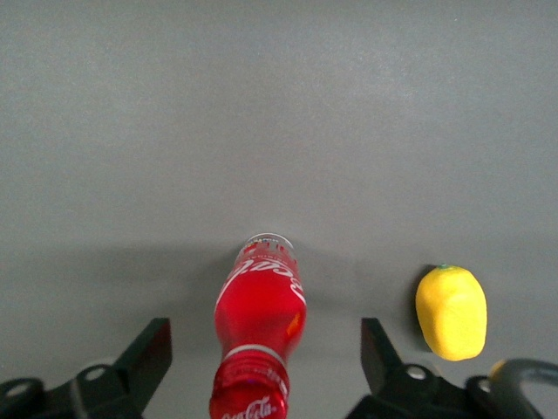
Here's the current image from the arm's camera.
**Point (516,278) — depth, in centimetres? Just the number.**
30.7

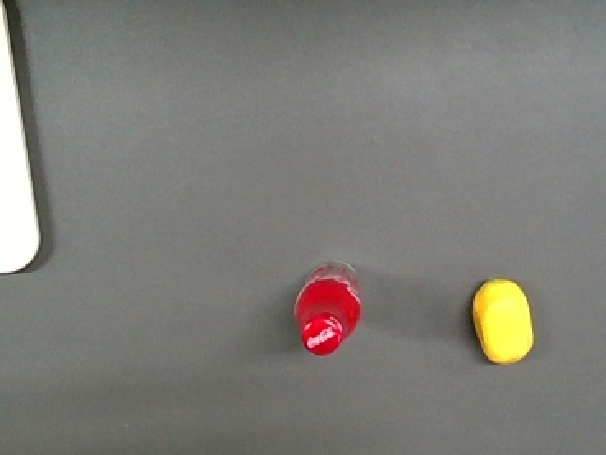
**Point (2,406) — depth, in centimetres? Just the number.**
64.5

